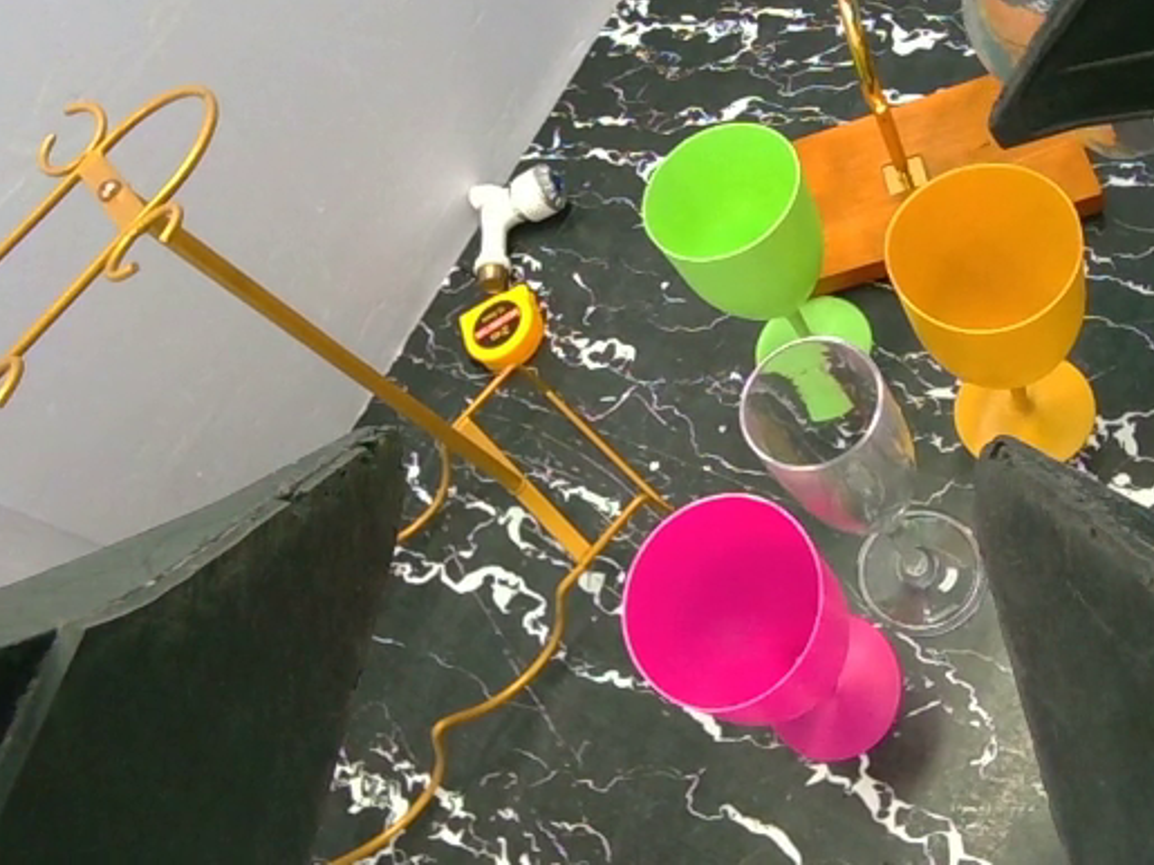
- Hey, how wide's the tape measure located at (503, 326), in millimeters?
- About 60 mm
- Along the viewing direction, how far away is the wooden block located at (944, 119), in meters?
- About 0.632 m
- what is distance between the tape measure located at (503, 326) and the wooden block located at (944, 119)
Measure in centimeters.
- About 33.5 cm
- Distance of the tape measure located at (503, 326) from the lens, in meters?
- About 0.696 m
